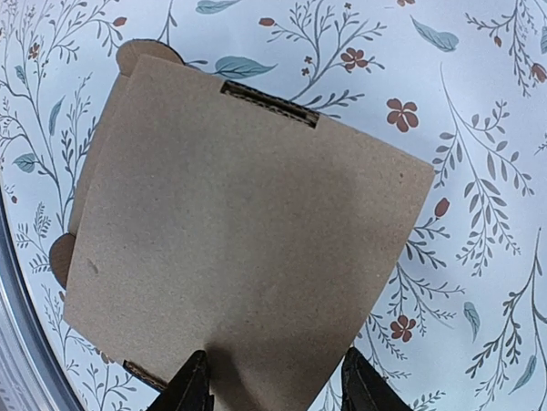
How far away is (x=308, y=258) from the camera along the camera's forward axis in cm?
8.5

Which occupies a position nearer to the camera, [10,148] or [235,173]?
[235,173]

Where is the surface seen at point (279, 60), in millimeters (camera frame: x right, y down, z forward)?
(3, -72, 144)

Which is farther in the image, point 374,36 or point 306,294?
point 374,36

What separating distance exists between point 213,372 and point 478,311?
0.433ft

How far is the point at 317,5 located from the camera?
0.457 feet

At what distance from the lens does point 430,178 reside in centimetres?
7.8

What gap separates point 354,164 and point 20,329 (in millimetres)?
293

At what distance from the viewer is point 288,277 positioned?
87 millimetres

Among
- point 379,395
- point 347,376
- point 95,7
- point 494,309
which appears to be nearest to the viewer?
point 379,395

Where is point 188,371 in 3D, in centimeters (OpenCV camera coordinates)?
(-2.4, 4.7, 7.7)

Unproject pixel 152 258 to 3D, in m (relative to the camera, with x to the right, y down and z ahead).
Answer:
(-0.039, 0.017, 0.094)

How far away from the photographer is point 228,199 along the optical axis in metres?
0.09

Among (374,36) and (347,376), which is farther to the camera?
(374,36)

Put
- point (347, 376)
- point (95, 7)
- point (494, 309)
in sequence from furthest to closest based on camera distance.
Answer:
point (95, 7)
point (494, 309)
point (347, 376)

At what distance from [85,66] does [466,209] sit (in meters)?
0.24

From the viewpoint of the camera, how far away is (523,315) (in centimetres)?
12.5

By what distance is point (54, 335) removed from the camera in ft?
0.60

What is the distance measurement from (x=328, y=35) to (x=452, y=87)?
6.8 cm

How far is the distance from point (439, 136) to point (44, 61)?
0.886ft

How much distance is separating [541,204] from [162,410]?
0.611ft

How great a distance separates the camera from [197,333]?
93mm

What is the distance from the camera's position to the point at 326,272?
85mm
